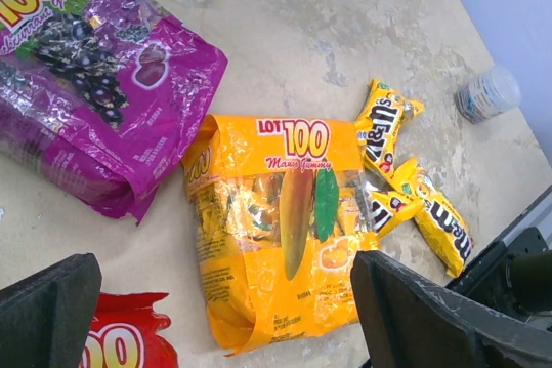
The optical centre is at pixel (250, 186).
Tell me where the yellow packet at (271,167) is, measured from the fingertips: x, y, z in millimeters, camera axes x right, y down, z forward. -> (22, -38, 153)
